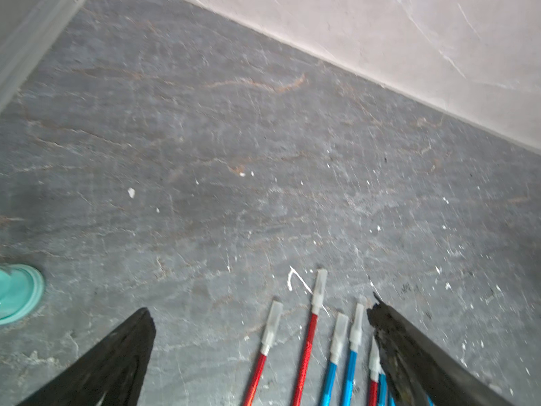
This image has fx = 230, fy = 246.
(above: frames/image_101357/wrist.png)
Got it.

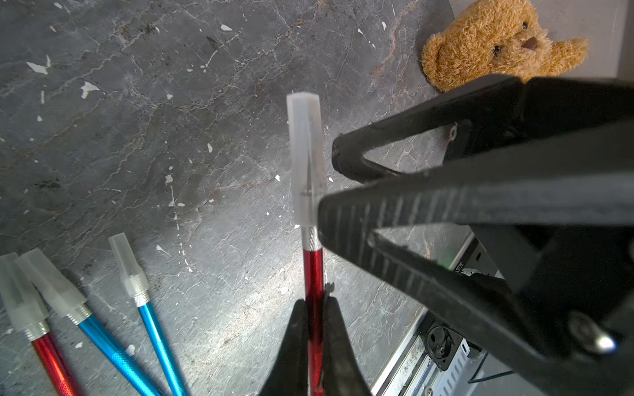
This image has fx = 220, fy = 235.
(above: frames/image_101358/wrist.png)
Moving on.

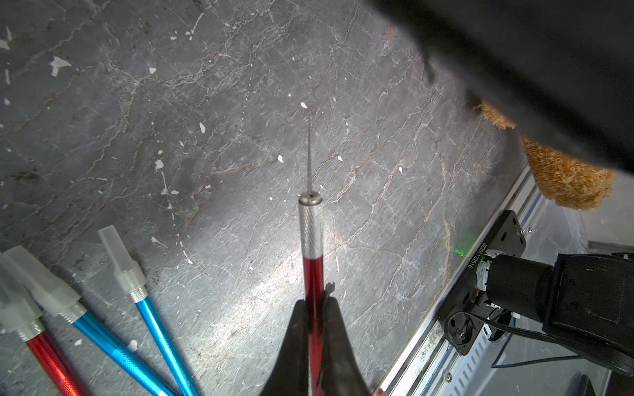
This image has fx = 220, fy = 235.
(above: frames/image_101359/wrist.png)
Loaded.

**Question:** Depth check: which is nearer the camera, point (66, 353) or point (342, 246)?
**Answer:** point (66, 353)

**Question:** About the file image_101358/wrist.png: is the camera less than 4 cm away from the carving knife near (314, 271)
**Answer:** nope

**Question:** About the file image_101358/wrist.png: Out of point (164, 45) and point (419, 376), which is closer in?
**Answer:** point (164, 45)

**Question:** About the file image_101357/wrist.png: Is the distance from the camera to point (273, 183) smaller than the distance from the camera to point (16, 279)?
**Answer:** nope

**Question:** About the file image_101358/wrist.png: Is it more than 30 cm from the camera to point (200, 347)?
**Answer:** nope

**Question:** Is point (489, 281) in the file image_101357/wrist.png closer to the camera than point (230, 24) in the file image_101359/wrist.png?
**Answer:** nope

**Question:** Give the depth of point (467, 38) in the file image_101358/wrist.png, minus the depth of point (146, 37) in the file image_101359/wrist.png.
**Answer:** 13.1 cm

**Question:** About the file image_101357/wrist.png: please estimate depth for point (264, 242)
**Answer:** 27.9 cm

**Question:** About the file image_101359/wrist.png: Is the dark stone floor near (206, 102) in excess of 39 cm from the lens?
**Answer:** nope

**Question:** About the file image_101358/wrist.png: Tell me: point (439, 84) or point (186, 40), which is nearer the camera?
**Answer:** point (186, 40)

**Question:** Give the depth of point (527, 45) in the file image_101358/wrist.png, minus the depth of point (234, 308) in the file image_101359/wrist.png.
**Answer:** 9.6 cm

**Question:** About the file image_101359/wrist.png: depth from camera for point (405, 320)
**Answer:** 24.6 cm

